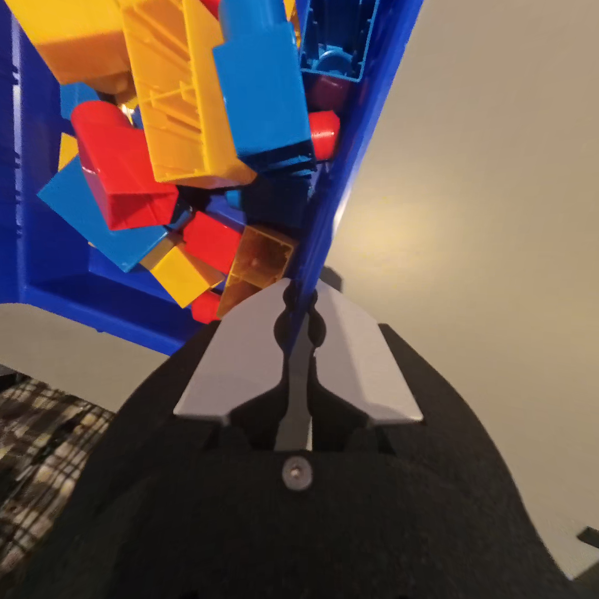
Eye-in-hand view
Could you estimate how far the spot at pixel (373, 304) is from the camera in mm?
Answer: 215 mm
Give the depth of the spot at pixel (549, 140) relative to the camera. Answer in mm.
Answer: 168 mm
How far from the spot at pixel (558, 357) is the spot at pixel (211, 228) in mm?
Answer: 294 mm
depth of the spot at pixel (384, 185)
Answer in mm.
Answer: 188 mm
